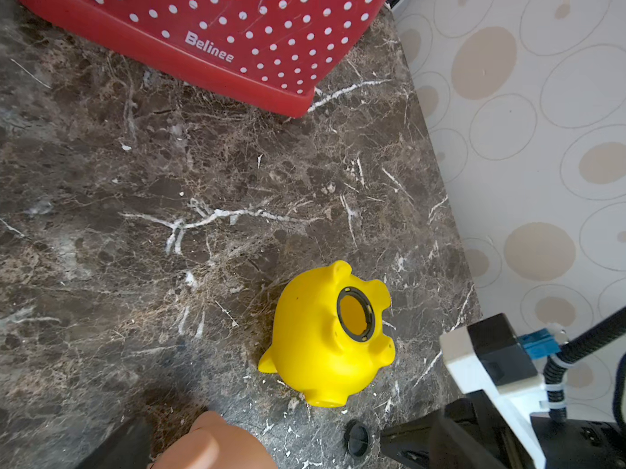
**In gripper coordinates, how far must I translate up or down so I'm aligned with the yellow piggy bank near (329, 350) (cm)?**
7.4 centimetres down

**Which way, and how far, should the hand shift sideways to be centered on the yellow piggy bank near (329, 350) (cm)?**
3.2 centimetres to the right

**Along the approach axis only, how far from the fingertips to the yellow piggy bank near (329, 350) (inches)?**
about 4.7 inches

